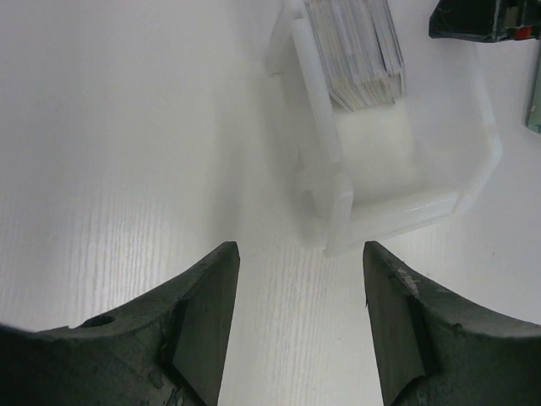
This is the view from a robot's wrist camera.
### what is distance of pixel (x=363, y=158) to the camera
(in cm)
28.7 centimeters from the camera.

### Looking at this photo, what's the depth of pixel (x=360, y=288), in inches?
The camera is 11.1 inches from pixel (x=360, y=288).

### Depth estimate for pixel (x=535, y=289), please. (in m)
Approximately 0.312 meters.

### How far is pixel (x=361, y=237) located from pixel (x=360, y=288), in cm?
It comes to 4.4 centimeters.

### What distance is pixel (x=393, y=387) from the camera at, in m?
Depth: 0.099 meters.

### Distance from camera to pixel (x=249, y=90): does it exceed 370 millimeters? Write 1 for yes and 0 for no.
0

